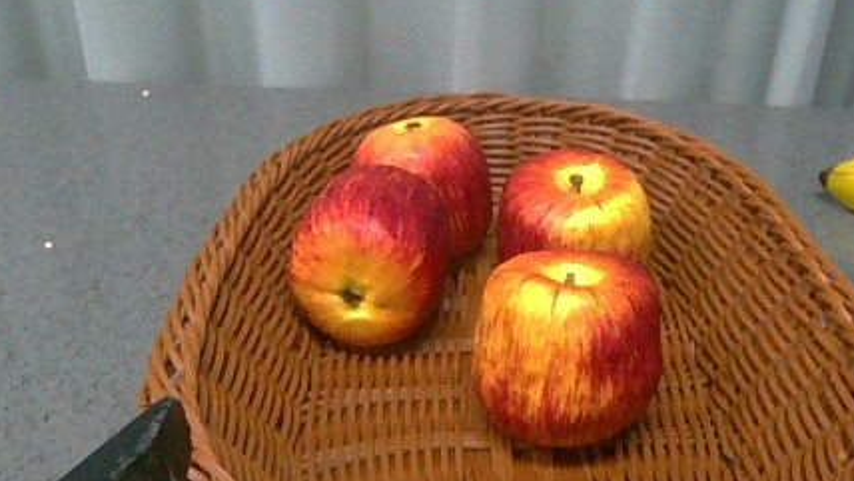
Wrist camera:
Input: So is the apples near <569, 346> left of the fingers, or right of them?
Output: right
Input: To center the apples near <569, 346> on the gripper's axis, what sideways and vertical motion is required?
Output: right by 33 millimetres, then down by 87 millimetres
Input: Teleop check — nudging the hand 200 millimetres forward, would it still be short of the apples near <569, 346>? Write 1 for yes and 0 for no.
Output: 0
